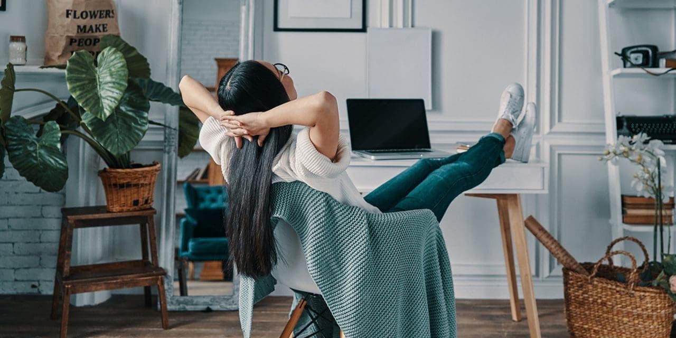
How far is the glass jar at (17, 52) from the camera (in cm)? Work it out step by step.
Edge pixels: (18, 35), (17, 65)
Real size ≈ 14.2 cm
Size in pixels = sqrt((18 - 17)^2 + (65 - 35)^2) = 30 px
Focal length ≈ 590 px
Depth = focal length * real size / size in pixels = 590 * 14.2 / 30 = 279.3 cm
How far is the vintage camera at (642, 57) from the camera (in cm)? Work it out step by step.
Edge pixels: (620, 52), (658, 52)
Real size ≈ 18.5 cm
Size in pixels = 658 - 620 = 38 px
Depth = focal length * real size / size in pixels = 590 * 18.5 / 38 = 287.2 cm
